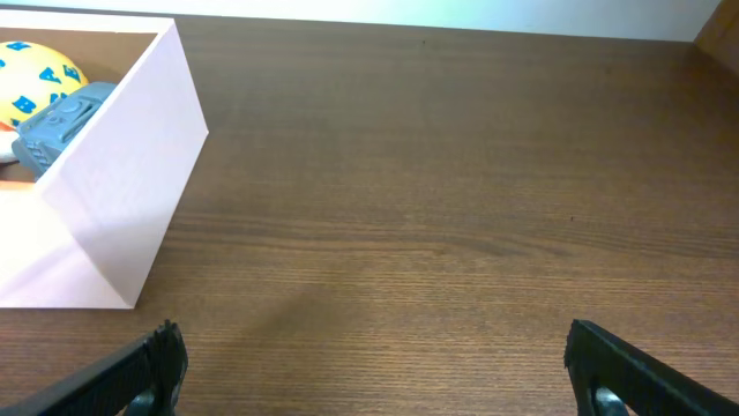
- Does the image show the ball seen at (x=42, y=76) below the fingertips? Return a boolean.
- false
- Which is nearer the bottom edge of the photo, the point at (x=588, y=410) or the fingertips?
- the point at (x=588, y=410)
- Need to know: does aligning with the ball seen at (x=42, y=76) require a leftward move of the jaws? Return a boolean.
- true
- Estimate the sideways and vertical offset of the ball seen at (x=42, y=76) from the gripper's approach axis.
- left by 22.6 cm and up by 4.6 cm
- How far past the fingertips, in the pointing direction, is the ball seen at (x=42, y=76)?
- 19.8 cm
